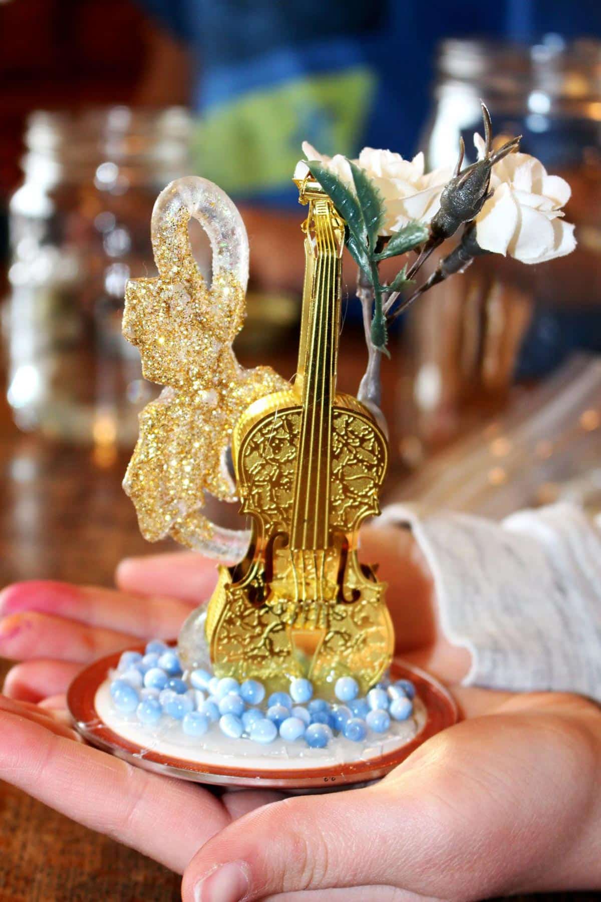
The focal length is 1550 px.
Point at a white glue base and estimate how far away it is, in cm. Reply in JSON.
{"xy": [254, 750], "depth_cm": 27.8}
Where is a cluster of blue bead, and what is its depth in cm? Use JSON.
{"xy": [248, 702], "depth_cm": 29.3}
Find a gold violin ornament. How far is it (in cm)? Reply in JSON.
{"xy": [306, 507], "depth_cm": 29.1}
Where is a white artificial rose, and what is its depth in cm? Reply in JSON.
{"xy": [393, 184], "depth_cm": 28.0}
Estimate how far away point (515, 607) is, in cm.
34.5
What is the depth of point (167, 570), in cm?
36.0
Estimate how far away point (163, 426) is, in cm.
28.7
